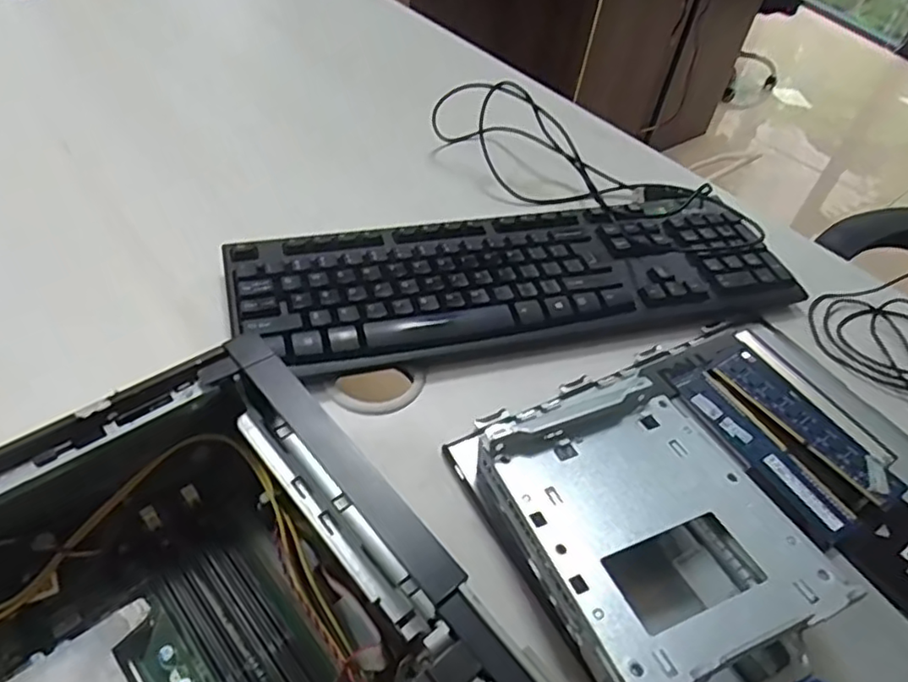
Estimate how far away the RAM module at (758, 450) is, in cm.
39.7
